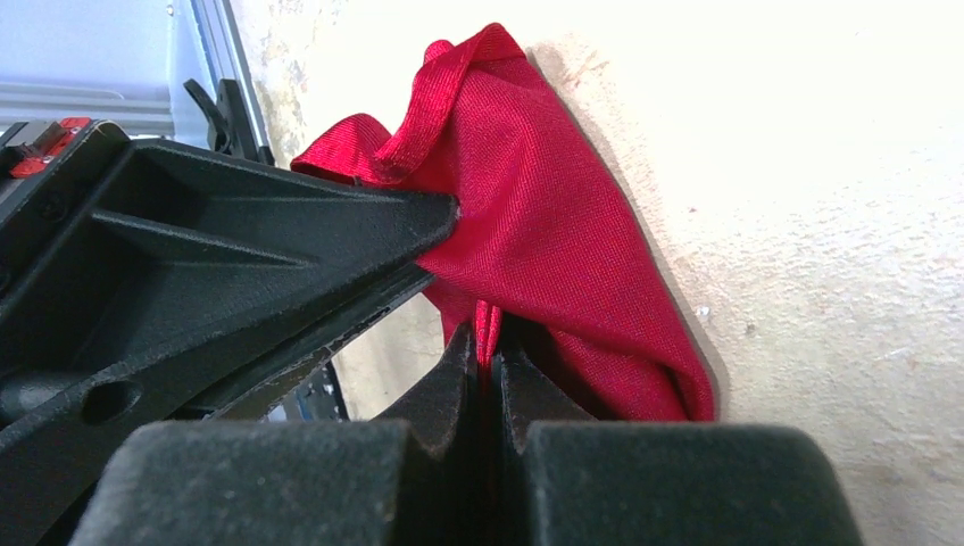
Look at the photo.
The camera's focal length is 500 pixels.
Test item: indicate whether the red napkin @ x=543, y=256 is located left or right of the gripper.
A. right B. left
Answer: A
